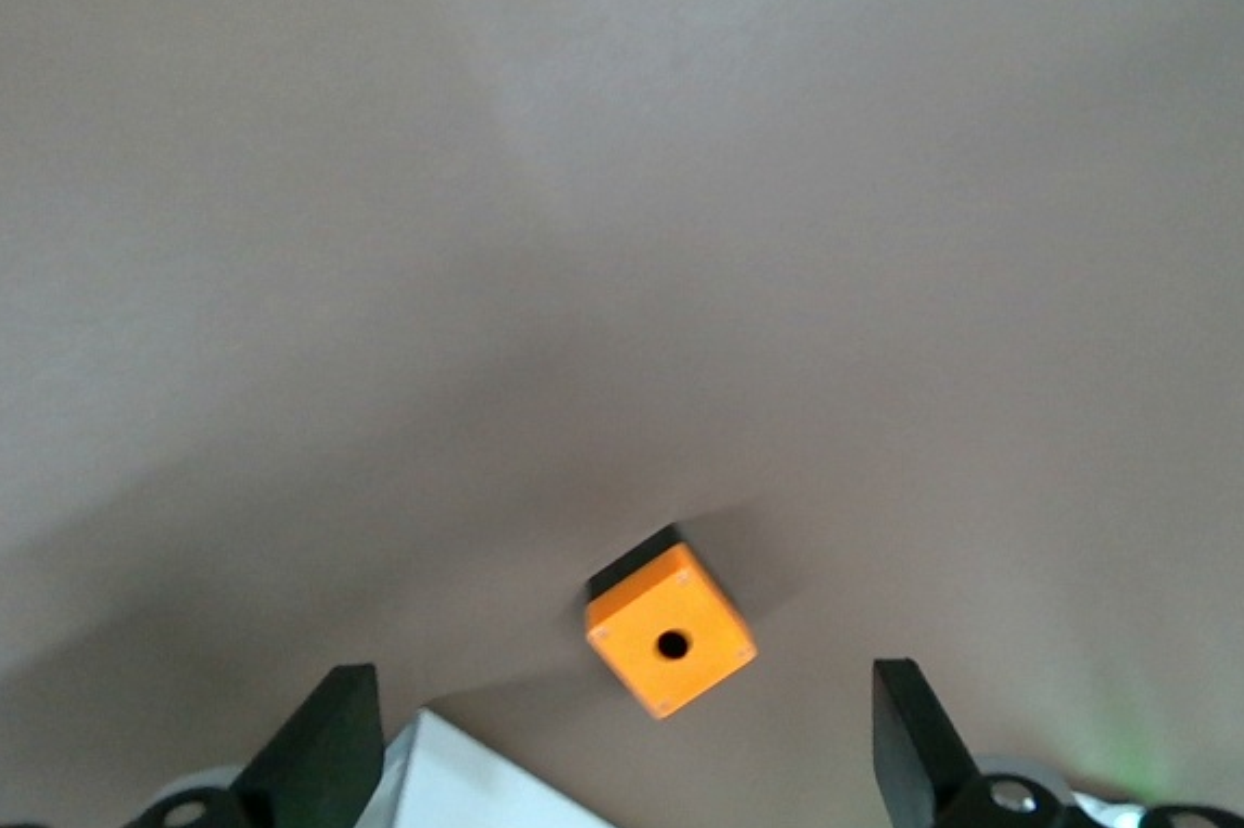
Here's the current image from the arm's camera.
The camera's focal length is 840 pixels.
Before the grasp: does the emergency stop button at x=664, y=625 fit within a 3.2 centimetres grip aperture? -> no
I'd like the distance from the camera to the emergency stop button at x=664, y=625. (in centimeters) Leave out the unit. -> 49.2
